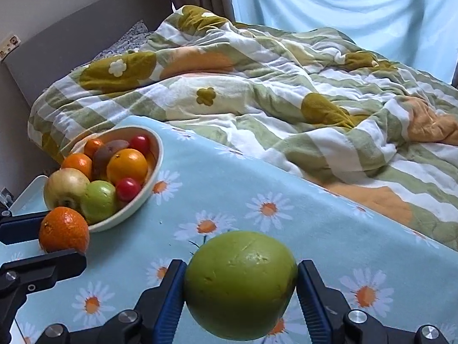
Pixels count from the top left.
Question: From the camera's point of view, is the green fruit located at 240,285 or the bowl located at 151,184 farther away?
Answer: The bowl.

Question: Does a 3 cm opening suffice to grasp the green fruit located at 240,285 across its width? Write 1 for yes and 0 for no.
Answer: 0

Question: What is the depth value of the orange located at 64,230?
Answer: About 12.5 cm.

